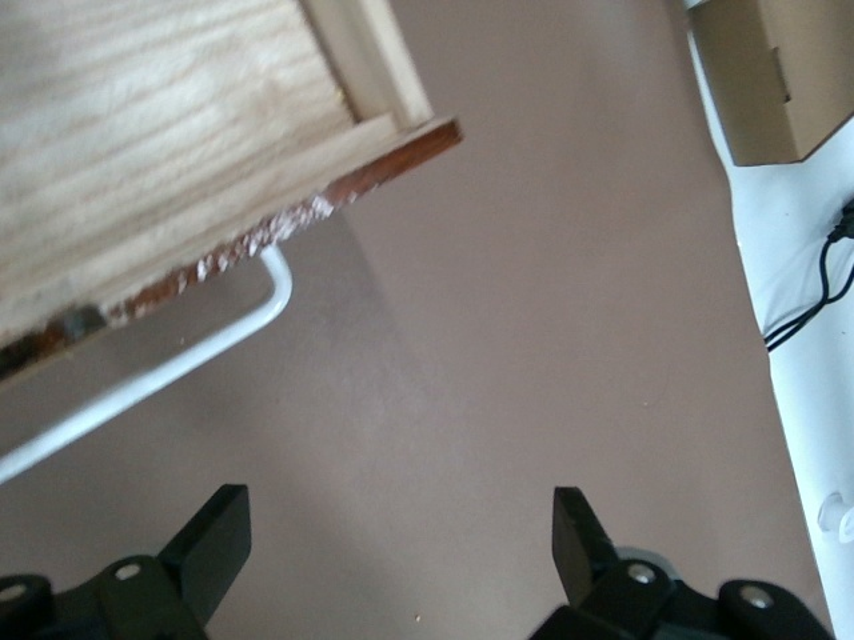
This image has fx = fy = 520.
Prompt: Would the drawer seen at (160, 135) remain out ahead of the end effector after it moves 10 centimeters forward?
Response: No.

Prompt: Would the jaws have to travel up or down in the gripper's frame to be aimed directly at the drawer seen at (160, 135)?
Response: up

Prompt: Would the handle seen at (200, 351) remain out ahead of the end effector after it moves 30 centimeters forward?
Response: No.

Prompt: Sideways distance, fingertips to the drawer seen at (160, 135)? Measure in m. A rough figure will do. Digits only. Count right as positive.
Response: -0.10

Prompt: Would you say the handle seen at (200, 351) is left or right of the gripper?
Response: left

